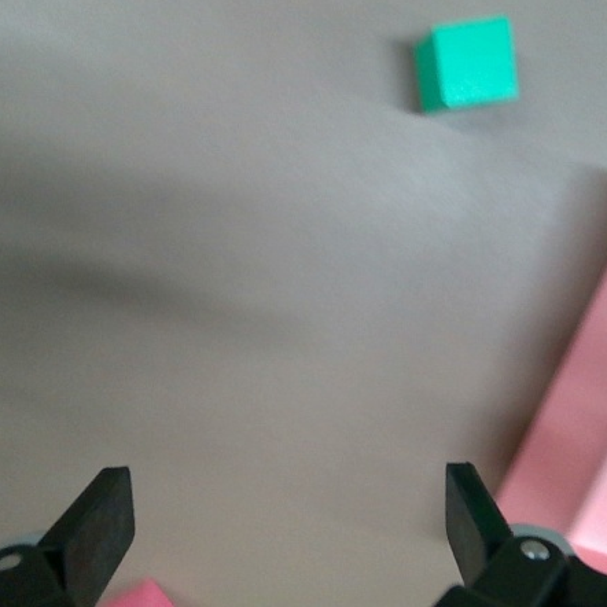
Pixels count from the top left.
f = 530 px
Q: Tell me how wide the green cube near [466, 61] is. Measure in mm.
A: Around 64 millimeters
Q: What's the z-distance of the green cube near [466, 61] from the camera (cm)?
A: Around 32.9 centimeters
